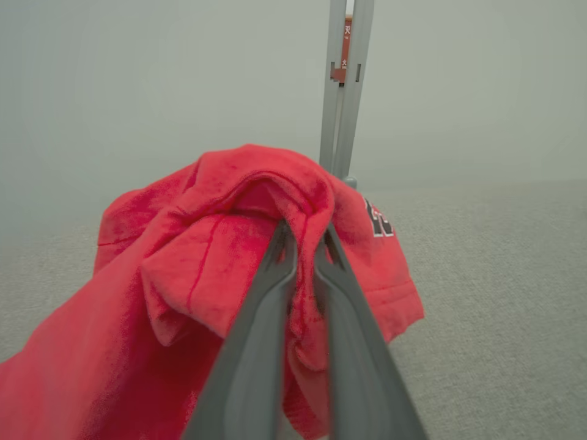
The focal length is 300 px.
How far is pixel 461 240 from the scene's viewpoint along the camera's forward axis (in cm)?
34.6

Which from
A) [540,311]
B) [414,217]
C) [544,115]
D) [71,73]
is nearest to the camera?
[540,311]

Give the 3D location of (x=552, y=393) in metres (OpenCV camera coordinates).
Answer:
(0.190, 0.128, 0.211)

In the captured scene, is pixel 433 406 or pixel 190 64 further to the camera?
pixel 190 64

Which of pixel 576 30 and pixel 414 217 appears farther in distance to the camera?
pixel 576 30

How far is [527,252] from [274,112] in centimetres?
50.3

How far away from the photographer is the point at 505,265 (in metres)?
0.314

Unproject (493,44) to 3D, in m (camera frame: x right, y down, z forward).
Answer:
(0.421, -0.370, 0.597)

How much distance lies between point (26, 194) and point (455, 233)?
32.96 inches

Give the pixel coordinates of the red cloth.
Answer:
(199, 275)

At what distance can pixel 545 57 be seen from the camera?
2.062 feet

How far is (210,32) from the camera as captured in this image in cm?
52.3

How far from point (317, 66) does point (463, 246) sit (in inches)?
17.59

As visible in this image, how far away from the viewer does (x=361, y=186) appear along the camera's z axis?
0.766 m

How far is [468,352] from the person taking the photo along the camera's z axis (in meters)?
0.235

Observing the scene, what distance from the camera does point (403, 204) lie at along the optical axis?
1.368 feet

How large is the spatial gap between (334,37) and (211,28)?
231 mm

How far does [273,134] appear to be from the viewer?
2.153 feet
